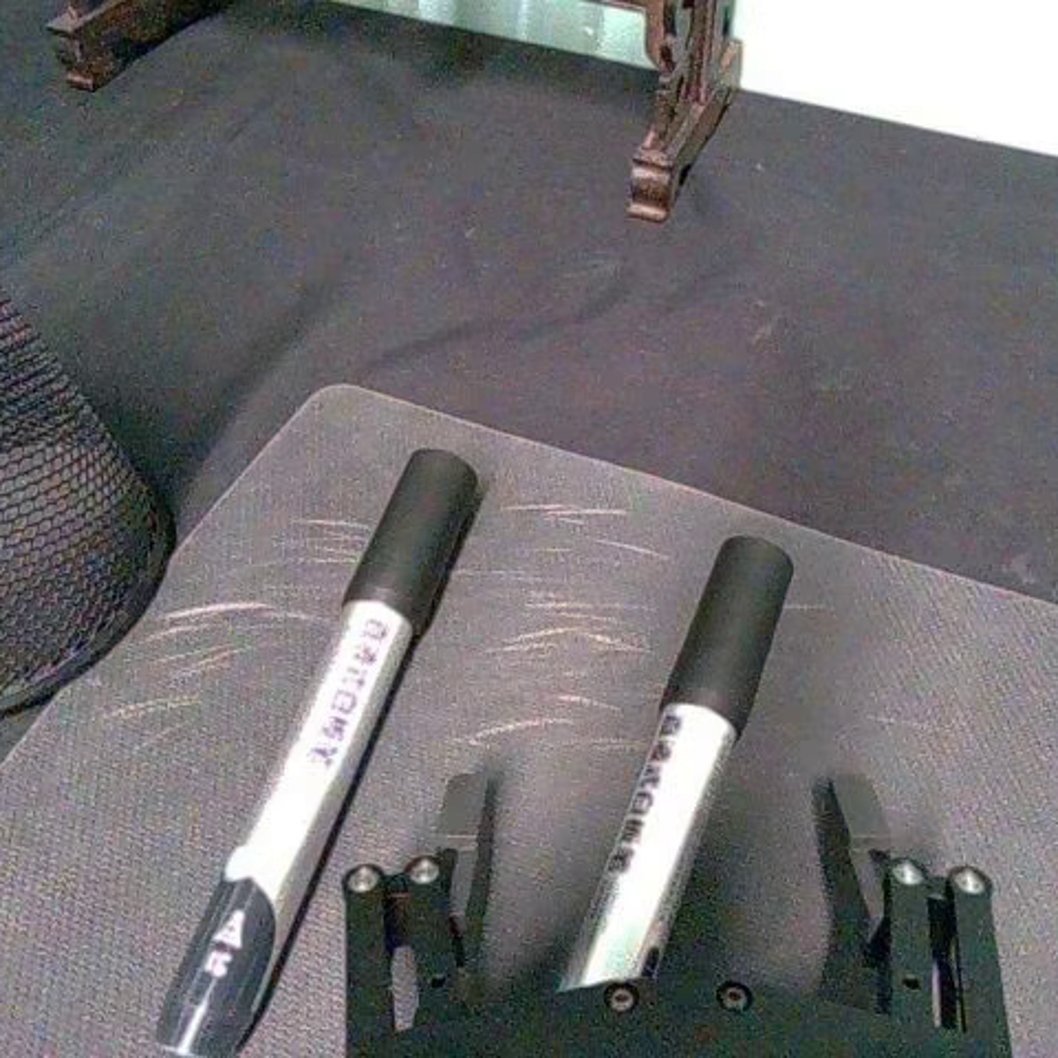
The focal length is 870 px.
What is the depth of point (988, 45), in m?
0.32
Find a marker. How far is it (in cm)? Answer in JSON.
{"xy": [239, 942], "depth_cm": 15.8}
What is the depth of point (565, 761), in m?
0.20
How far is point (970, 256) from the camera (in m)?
0.30
